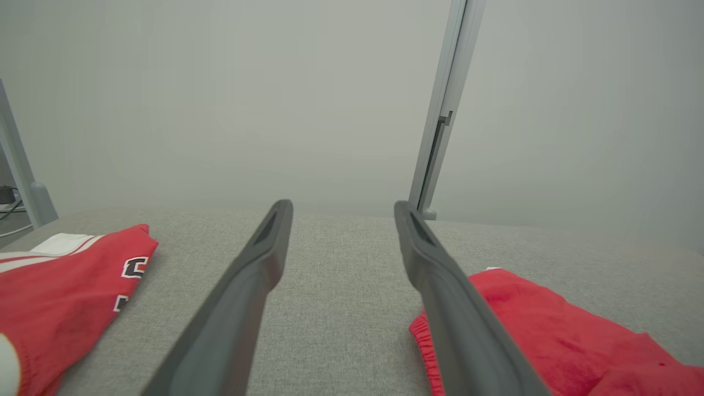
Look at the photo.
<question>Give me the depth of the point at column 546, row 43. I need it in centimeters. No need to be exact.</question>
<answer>56cm.</answer>
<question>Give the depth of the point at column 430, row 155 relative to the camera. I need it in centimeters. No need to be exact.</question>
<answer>68cm.</answer>
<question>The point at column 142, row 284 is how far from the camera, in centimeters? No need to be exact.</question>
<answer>25cm.</answer>
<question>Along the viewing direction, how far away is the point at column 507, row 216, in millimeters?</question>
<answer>748mm.</answer>
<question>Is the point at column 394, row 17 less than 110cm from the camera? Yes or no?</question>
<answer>Yes.</answer>
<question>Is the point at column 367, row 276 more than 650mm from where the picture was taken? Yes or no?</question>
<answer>No.</answer>
